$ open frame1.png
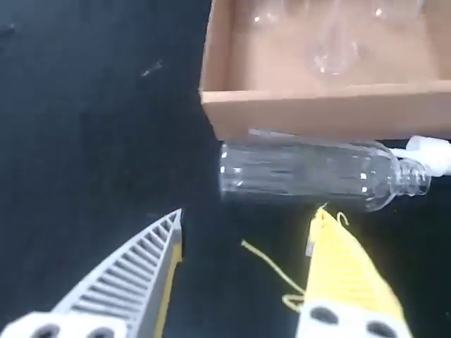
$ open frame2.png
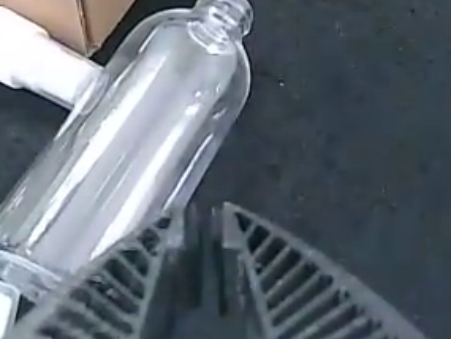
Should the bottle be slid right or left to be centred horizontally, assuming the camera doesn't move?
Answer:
Right
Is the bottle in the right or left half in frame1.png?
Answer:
Right
